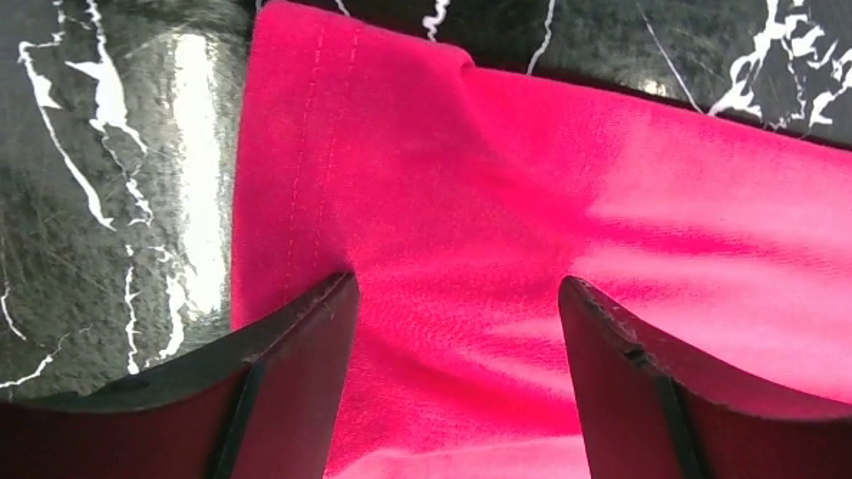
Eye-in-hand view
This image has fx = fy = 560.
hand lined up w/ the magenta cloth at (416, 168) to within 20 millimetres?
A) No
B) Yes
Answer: A
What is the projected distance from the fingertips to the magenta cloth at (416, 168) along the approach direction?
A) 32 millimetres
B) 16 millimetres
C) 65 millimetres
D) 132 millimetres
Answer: B
